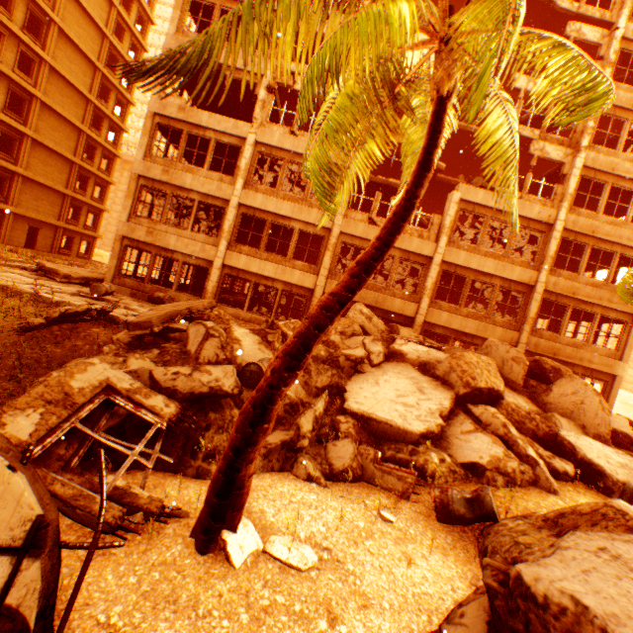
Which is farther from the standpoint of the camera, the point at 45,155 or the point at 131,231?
the point at 45,155

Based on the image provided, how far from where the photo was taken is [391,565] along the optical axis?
374cm

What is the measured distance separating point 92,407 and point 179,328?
325 inches

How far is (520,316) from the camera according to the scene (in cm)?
1524

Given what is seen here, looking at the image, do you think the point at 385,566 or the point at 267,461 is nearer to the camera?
the point at 385,566

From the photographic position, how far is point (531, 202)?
15.0 m

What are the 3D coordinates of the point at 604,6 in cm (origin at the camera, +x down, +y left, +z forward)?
(-1562, -1453, 1595)

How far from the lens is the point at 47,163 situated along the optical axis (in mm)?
27750

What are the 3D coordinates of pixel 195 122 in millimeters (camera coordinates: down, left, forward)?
(-9211, 5742, 15000)

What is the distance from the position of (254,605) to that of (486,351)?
34.2 feet

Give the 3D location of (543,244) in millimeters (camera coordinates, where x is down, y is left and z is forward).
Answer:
(-3420, -10825, 15094)

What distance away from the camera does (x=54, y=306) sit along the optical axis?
993cm

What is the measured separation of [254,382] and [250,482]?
3537mm

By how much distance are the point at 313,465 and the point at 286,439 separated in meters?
0.66

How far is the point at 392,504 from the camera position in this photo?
17.5ft

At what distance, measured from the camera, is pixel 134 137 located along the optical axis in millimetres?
68688

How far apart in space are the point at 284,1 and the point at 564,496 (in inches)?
369

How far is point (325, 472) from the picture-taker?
19.0 ft

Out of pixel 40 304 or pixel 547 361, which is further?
pixel 547 361

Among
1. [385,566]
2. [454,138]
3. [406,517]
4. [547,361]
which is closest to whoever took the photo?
[385,566]

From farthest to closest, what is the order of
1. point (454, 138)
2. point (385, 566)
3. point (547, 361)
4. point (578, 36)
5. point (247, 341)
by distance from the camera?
point (454, 138), point (578, 36), point (547, 361), point (247, 341), point (385, 566)

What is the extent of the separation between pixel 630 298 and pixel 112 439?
677 inches

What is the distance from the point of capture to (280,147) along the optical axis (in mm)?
14992
